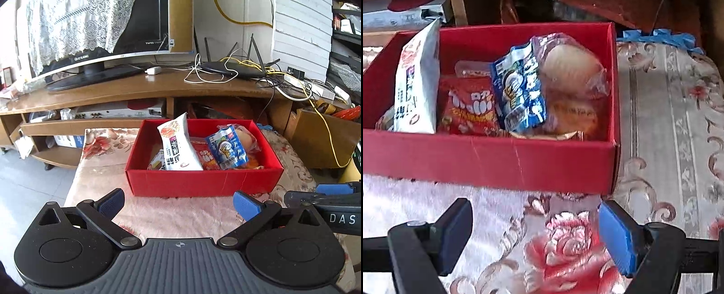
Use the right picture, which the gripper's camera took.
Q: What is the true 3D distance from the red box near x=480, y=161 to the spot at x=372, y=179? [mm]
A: Roughly 140 mm.
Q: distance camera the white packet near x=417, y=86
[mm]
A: 310 mm, roughly.
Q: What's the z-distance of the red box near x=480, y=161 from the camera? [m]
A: That's 0.295 m.
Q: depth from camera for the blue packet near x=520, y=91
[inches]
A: 12.6 in from the camera.
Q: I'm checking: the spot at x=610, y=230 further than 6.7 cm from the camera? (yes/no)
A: Yes.
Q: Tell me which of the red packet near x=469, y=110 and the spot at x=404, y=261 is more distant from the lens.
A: The red packet near x=469, y=110, it's more distant.
